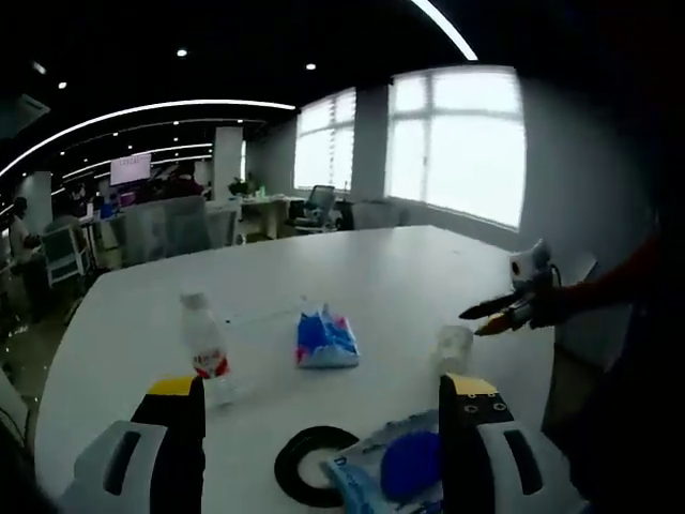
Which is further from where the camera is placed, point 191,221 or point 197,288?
point 191,221

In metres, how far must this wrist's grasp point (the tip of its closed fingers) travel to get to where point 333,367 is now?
0.252

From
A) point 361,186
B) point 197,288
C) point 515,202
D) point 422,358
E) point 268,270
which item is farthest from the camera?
point 361,186

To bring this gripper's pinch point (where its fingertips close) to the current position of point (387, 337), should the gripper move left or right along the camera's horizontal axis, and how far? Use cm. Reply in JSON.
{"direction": "right", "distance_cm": 10.6}

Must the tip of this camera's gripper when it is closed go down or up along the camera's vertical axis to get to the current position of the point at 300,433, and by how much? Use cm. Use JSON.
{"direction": "down", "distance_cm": 16.0}

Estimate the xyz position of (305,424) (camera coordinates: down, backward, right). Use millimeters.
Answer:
(207, -253, -39)

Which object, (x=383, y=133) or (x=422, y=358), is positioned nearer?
(x=422, y=358)

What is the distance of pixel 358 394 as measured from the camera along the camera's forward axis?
303mm

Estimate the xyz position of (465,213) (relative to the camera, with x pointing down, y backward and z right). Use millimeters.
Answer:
(-558, -1923, 1284)

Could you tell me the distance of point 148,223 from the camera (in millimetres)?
787

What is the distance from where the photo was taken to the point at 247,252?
0.831 m

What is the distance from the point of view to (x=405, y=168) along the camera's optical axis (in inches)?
95.69

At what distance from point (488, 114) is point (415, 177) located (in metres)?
1.166

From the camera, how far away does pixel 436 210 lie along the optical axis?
218.2cm

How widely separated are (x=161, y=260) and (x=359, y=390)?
0.901 meters

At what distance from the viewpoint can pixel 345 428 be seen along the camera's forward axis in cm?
24.8

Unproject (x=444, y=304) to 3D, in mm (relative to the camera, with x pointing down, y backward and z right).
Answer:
(87, -528, 281)

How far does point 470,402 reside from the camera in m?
0.071

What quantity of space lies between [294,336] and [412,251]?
0.645 m

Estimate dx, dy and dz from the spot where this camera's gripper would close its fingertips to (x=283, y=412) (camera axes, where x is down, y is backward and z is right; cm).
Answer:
(14.8, -14.3, -6.9)

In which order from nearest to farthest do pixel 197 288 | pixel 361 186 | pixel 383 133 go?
1. pixel 197 288
2. pixel 383 133
3. pixel 361 186

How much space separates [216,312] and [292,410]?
31.0 cm

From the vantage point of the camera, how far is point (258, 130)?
4799 mm

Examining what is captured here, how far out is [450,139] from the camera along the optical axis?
182.3 centimetres

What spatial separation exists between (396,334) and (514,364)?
0.876ft

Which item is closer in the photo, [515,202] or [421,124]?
[515,202]

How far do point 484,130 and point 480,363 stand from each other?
7.117 feet
